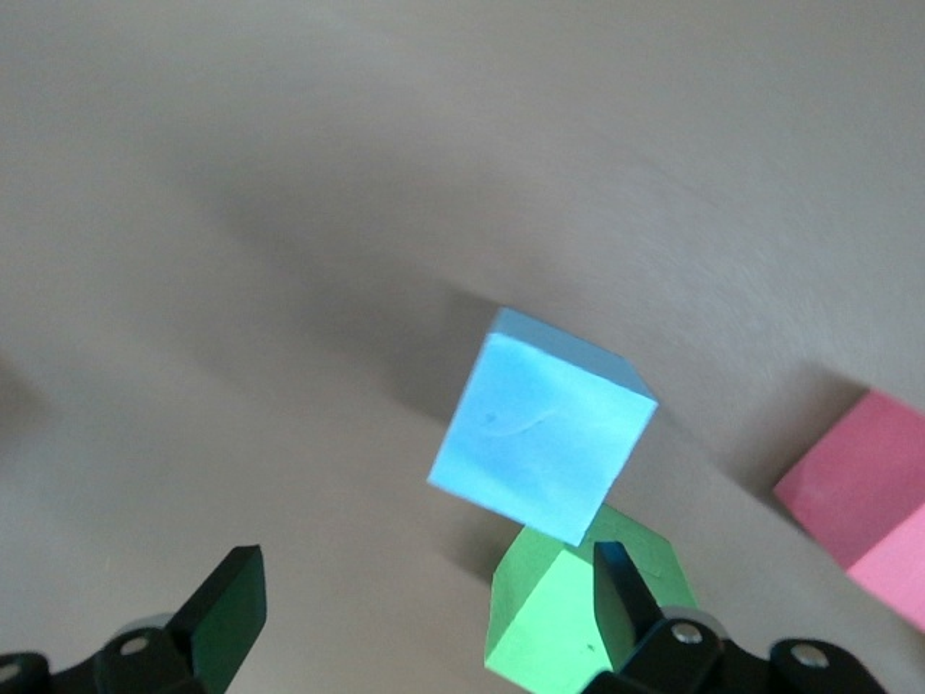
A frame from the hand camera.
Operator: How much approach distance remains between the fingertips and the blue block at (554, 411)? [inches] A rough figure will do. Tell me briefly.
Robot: Around 1 inch forward.
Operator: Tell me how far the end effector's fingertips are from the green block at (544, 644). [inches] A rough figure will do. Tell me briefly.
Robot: Close to 3 inches.
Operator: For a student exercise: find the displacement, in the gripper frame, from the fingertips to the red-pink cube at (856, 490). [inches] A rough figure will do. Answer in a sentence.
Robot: I'd say 6 inches to the right, 0 inches up and 2 inches forward.
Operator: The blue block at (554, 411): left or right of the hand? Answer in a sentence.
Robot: That's right.
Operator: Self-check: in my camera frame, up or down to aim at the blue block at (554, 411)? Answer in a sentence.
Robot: Shift up.
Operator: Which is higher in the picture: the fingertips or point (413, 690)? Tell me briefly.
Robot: The fingertips are higher in the picture.
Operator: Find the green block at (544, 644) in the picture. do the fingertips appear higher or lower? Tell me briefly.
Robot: In the picture, the fingertips appear higher than the green block at (544, 644).
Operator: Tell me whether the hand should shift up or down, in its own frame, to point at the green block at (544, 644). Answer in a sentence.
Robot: For pointing at the green block at (544, 644), the required vertical shift in the gripper's frame is down.
